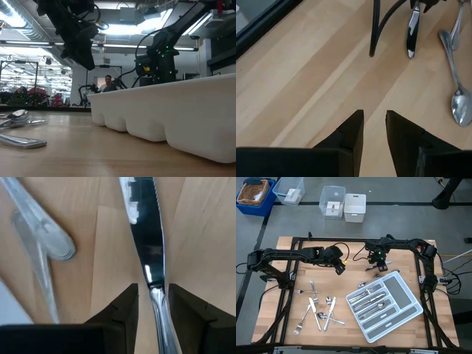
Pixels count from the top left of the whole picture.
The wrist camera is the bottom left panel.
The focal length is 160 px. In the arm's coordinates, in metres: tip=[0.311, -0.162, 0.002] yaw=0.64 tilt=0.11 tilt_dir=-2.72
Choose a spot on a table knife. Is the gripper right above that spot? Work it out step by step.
Table knife: pixel (148, 241)
Going straight down, the gripper lands at: (153, 289)
Error right in the picture ≈ -0.004 m
Error up in the picture ≈ 0.034 m
Picture right, in the arm's axes = (cos(yaw), sin(yaw)) = (cos(0.64), sin(0.64)) = (0.802, 0.597)
Picture up, in the arm's axes = (-sin(yaw), cos(yaw)) = (-0.597, 0.802)
Move = error right × picture right + error up × picture up = -0.004 × (0.802, 0.597) + 0.034 × (-0.597, 0.802) = (-0.024, 0.025) m
Goal = tip + move = (0.311, -0.162) + (-0.024, 0.025) = (0.287, -0.137) m
Length of the move = √((-0.024)² + 0.025²) = 0.035 m
Lined up (within 0.02 m)? 0.035 ≥ 0.02, so no
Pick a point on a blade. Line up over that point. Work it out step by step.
Blade: pixel (146, 231)
Going straight down, the gripper lands at: (153, 289)
Error right in the picture ≈ -0.005 m
Error up in the picture ≈ 0.040 m
Picture right, in the arm's axes = (cos(yaw), sin(yaw)) = (cos(0.64), sin(0.64)) = (0.802, 0.597)
Picture up, in the arm's axes = (-sin(yaw), cos(yaw)) = (-0.597, 0.802)
Move = error right × picture right + error up × picture up = -0.005 × (0.802, 0.597) + 0.040 × (-0.597, 0.802) = (-0.028, 0.029) m
Goal = tip + move = (0.311, -0.162) + (-0.028, 0.029) = (0.283, -0.133) m
Length of the move = √((-0.028)² + 0.029²) = 0.040 m
Lined up before the move (within 0.02 m)? 0.040 ≥ 0.02, so no
